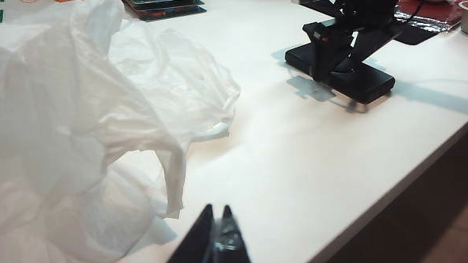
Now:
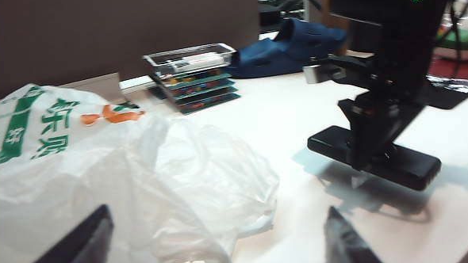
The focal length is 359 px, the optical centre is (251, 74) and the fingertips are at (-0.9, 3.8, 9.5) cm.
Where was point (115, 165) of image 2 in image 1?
[57, 42]
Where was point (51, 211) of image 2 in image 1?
out of view
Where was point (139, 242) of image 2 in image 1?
[82, 126]
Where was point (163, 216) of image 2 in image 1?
[111, 102]
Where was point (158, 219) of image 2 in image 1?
[105, 103]
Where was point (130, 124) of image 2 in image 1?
[78, 3]
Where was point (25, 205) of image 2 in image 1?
out of view
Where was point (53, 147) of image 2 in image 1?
out of view
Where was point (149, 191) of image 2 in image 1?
[96, 72]
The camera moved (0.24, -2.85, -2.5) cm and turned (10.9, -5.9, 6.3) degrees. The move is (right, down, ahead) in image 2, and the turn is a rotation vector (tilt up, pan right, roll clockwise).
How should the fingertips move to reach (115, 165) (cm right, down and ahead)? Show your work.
In image 1: (57, 42)
Lens distortion: small
Without the rotation = (57, 42) rotated by (-10.9, 5.9, -6.3) degrees = (103, 129)
Shift in y = 129 - 165 = -36 px
Pixels from centre = 129 - 74 = 55 px
Depth = (focal length * move down - pixels from centre * move ahead) / shift = (359 * (-2.85) - 55 * (-2.5)) / (-36) = (-1023.15 - (-137.5)) / (-36) = -885.65 / (-36) = 24.6 cm
Right of the camera = (x - centre x) * depth / focal length = (115 - 251) * 24.6 / 359 = -9.3 cm
Down from the camera = (y - centre y) * depth / focal length = (165 - 74) * 24.6 / 359 = 6.2 cm
Offset = (right, down, depth) - fingertips = (-9.3, 6.2, 24.6) - (-0.9, 3.8, 9.5) = (-8.4, 2.4, 15.1) cm
Would closing now pinch that exact spot? no
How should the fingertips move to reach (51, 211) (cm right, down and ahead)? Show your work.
In image 1: out of view, so can't triangulate
Depth by eye ~ 25.1 cm
Right of the camera = (x - centre x) * depth / focal length = (51 - 251) * 25.1 / 359 = -14.0 cm
Down from the camera = (y - centre y) * depth / focal length = (211 - 74) * 25.1 / 359 = 9.6 cm
Offset = (right, down, depth) - fingertips = (-14.0, 9.6, 25.1) - (-0.9, 3.8, 9.5) = (-13.1, 5.8, 15.6) cm
Would closing now pinch that exact spot? no
